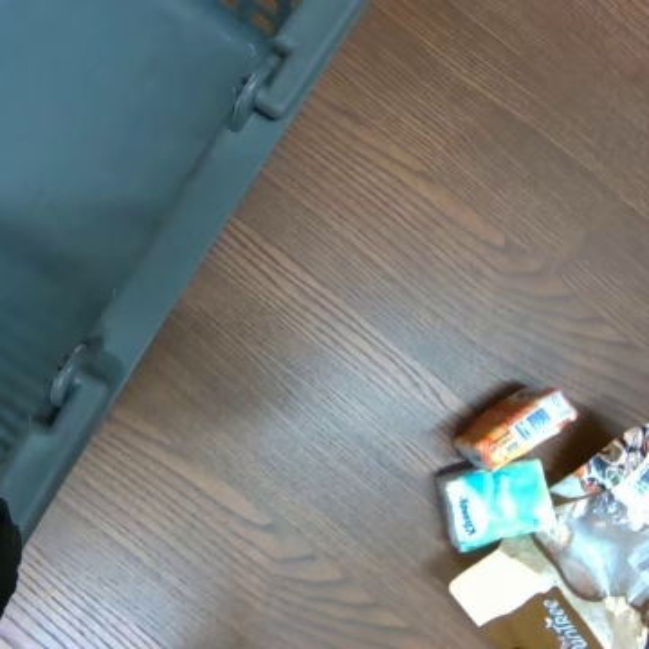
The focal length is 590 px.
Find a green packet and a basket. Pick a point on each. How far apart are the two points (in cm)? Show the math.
Green packet: at (496, 502), depth: about 42.5 cm
Basket: at (0, 152), depth: about 40.7 cm
Gap in the image plane: about 43.2 cm
Depth gap = 42.5 - 40.7 = 1.8 cm
Straight-line distance = sqrt(gap in the image plane^2 + depth gap^2) = sqrt(43.2^2 + 1.8^2) = 43.2 cm
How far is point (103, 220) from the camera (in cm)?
41.3
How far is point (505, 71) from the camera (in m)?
0.472
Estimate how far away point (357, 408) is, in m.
0.448
